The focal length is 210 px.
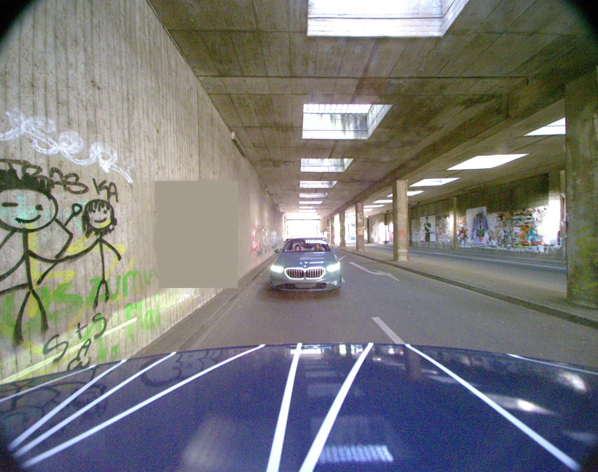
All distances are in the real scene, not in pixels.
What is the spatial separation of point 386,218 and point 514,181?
19.1 m

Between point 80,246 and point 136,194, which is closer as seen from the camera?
point 80,246

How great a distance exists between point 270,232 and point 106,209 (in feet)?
46.0

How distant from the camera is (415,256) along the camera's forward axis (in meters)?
14.9

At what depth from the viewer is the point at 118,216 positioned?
251 cm

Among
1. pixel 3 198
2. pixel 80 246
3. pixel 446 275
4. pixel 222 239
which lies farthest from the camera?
pixel 446 275

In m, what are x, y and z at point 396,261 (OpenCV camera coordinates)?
(4.87, 1.17, 10.57)

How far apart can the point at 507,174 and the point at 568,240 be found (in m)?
11.5

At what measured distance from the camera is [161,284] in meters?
3.27

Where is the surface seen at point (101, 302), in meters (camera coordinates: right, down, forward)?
(-2.14, 0.69, 2.27)

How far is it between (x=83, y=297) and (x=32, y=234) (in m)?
0.73

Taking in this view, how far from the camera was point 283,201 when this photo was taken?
20.3 metres

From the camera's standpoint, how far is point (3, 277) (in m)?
1.51

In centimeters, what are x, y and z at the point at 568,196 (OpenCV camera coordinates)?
(490, -77, 383)

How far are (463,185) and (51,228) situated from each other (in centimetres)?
1934

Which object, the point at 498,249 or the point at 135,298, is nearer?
the point at 135,298

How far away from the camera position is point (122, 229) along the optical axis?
2.56 m

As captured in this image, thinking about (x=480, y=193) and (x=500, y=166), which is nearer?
(x=500, y=166)

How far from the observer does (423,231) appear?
22486 millimetres

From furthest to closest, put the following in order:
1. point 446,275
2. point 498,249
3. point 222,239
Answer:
point 498,249, point 446,275, point 222,239

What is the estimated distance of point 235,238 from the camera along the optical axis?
712 centimetres

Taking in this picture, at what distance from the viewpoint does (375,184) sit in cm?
1330

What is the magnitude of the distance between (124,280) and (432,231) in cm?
2395
